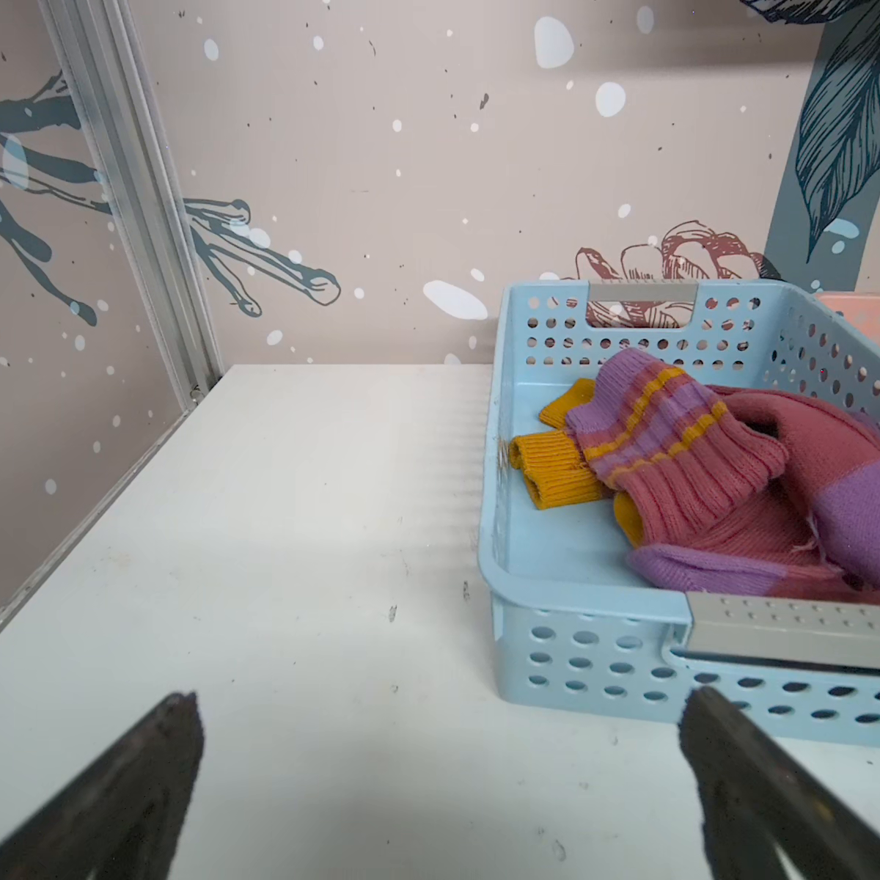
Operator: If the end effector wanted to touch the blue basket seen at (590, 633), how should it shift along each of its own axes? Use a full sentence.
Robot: Go 56 millimetres to the right, 52 millimetres down and 64 millimetres forward.
